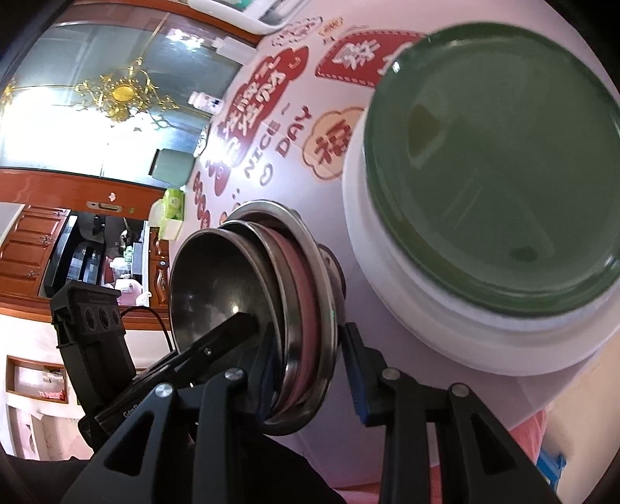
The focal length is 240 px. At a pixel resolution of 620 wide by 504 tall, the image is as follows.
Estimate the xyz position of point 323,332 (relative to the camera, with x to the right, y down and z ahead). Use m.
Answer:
(0.006, 0.030, 0.107)

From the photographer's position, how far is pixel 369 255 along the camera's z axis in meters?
0.146

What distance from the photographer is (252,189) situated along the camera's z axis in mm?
306

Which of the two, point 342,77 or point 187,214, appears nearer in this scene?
point 342,77

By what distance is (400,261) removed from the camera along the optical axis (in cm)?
12.0

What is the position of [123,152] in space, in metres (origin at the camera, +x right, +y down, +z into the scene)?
(-0.634, -0.388, 0.541)

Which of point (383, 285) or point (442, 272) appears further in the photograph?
point (383, 285)

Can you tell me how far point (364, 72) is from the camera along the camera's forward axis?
181 mm

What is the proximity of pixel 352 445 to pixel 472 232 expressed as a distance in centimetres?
18.4

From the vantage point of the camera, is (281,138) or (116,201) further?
(116,201)

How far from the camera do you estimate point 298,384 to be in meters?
0.102

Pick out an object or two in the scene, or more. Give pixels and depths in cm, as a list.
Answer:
- green plate (495, 154): 8.2 cm
- white plate (387, 279): 13.6 cm

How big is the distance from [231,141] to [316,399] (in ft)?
1.515

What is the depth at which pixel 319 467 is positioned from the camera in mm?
175

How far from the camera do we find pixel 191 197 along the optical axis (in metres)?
0.568

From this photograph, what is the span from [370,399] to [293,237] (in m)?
0.087

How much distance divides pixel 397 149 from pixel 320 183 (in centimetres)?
10.3

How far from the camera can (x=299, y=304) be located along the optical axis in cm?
10.3
